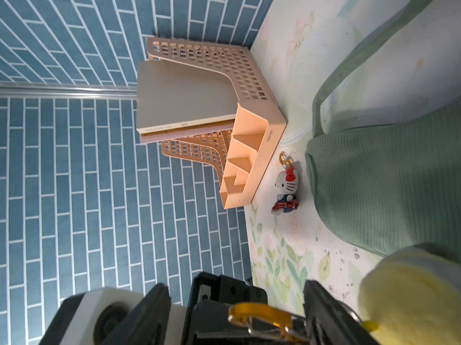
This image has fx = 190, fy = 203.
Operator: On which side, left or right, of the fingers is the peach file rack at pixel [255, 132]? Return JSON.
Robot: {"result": "right"}
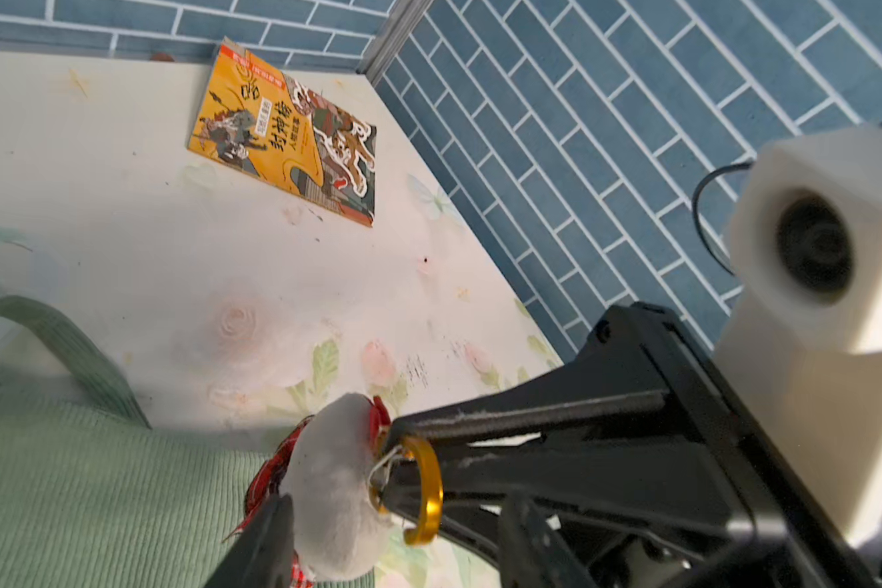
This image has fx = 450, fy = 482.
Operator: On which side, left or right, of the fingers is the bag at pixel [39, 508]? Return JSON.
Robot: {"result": "left"}
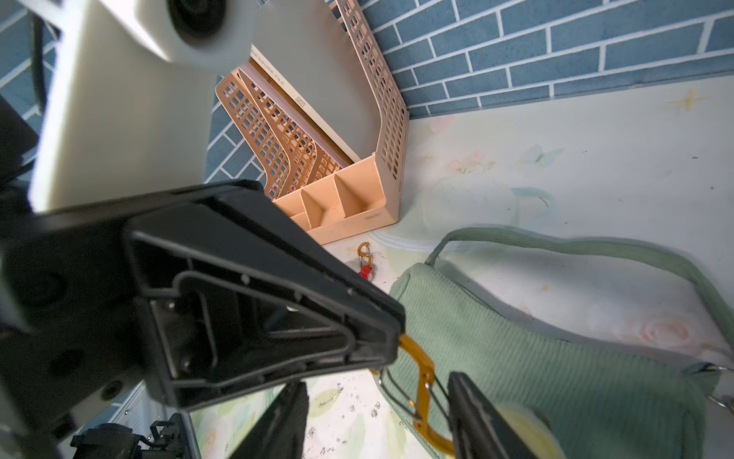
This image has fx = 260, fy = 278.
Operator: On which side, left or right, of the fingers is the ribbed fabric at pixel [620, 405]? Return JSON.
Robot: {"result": "right"}
